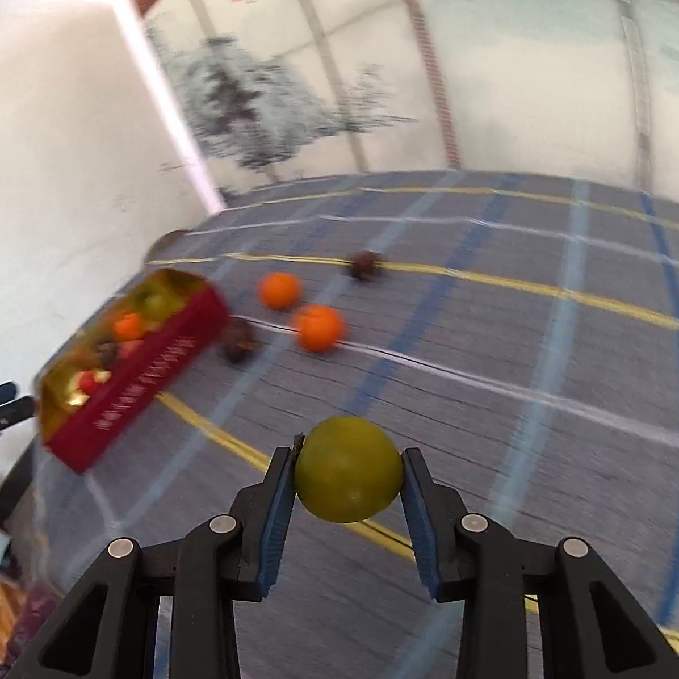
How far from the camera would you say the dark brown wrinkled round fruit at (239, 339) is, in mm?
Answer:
The depth is 279 mm.
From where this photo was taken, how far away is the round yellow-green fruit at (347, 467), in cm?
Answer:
9.6 cm.
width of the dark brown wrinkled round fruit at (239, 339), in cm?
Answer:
I'd say 3.4 cm.
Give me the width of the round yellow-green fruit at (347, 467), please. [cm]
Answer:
It measures about 3.3 cm.
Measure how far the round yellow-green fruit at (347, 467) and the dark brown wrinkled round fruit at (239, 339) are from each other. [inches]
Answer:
I get 8.2 in.
